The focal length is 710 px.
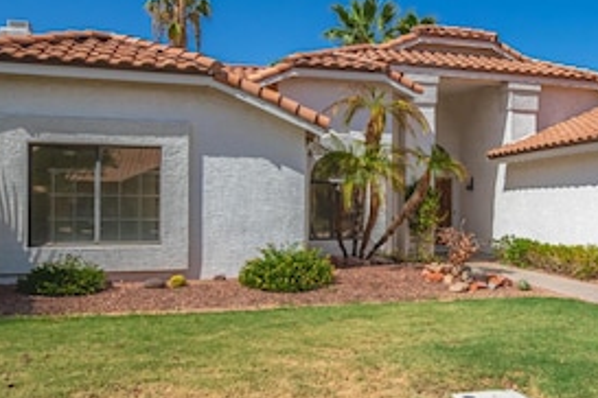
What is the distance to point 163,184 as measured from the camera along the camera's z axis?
1312 centimetres

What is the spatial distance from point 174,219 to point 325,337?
17.5 feet

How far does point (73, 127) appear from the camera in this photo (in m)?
12.9

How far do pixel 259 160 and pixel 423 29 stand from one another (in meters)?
9.77

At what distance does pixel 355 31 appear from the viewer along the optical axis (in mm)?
33782

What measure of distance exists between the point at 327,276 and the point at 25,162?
206 inches

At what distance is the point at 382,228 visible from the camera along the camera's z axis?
16.8 meters

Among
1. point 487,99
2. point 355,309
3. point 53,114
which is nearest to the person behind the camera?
point 355,309

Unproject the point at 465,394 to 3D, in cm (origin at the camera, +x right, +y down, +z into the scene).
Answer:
(146, 172, 607)

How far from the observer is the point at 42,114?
12888mm

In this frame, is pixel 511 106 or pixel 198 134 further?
pixel 511 106

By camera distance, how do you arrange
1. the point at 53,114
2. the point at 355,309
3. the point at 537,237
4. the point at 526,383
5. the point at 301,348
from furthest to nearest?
1. the point at 537,237
2. the point at 53,114
3. the point at 355,309
4. the point at 301,348
5. the point at 526,383

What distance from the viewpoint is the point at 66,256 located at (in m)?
12.8

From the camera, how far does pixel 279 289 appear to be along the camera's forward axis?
39.3 ft

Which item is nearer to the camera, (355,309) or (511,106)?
(355,309)

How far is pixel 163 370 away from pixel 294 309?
3746 millimetres

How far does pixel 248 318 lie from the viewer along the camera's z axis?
10.0 m

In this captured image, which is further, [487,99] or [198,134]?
[487,99]

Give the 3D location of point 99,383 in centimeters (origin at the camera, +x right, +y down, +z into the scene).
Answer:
(-169, 163, 672)

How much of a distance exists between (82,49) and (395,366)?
8900 millimetres

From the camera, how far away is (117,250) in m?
12.9

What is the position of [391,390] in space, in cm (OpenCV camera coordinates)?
(83, 169, 626)

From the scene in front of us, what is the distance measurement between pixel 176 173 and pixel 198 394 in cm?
722
